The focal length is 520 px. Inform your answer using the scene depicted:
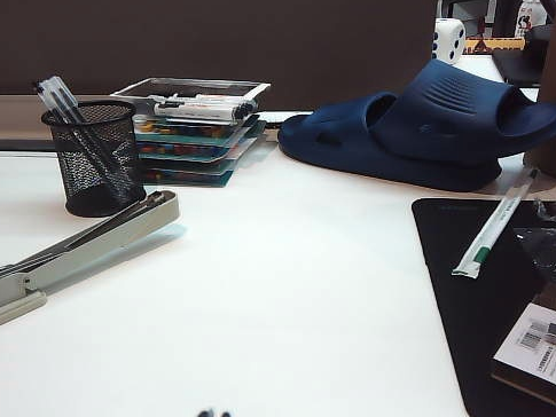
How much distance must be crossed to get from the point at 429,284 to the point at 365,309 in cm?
6.2

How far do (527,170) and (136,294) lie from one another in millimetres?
438

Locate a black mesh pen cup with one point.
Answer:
(98, 156)

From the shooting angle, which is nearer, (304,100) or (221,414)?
(221,414)

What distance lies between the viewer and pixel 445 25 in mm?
1080

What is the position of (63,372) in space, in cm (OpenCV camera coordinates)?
(-13.7, 10.5, 32.9)

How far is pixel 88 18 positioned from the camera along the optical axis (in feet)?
2.43

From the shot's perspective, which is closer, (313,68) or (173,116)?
(173,116)

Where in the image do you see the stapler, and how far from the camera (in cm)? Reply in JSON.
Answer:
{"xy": [29, 276], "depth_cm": 38.9}

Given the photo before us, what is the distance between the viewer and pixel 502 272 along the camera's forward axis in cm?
41.3

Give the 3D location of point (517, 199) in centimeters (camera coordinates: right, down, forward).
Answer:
(23.1, -0.8, 51.3)

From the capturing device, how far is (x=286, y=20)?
715mm

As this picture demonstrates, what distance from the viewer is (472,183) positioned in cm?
55.4

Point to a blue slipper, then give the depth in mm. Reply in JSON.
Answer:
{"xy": [429, 126], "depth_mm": 545}

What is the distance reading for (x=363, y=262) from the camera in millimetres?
436

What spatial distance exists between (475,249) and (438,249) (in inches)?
1.14

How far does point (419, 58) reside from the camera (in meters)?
0.72

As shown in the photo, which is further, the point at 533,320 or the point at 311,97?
the point at 311,97

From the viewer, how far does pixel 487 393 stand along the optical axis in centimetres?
30.3

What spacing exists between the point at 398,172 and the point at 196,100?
0.27 meters
